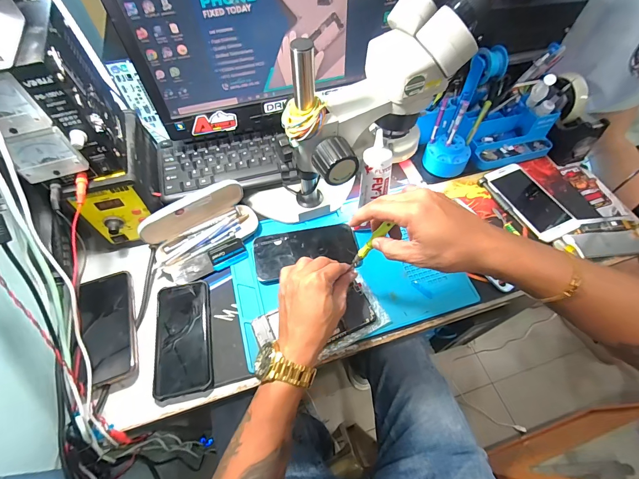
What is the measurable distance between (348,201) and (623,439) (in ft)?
2.615

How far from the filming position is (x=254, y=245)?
19.83 inches

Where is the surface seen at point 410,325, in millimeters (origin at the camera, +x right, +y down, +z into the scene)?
(128, 122, 450)

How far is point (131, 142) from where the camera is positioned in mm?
447

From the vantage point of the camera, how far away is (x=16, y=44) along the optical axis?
11.54 inches

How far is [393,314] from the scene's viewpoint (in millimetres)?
453

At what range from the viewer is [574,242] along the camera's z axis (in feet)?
1.639

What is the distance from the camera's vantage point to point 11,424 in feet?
1.070

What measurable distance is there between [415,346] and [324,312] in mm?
311

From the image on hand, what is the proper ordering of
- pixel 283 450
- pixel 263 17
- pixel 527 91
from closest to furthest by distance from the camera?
pixel 283 450, pixel 263 17, pixel 527 91

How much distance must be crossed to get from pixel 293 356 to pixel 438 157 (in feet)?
1.369

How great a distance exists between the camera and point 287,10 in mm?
407

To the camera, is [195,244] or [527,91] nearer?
[195,244]

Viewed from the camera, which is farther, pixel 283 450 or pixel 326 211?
pixel 326 211

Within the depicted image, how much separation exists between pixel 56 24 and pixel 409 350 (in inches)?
26.49

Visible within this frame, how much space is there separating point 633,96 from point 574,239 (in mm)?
294

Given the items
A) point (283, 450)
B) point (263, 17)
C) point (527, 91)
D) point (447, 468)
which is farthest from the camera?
point (527, 91)

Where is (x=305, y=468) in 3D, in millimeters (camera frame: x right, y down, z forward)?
(-23, 372, 519)

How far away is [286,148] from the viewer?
1.339 feet

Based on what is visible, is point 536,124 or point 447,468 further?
point 536,124

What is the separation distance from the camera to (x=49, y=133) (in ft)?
1.124

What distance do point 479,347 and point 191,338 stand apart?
3.335 ft

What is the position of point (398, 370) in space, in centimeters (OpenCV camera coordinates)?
(14.1, 23.2, 56.7)
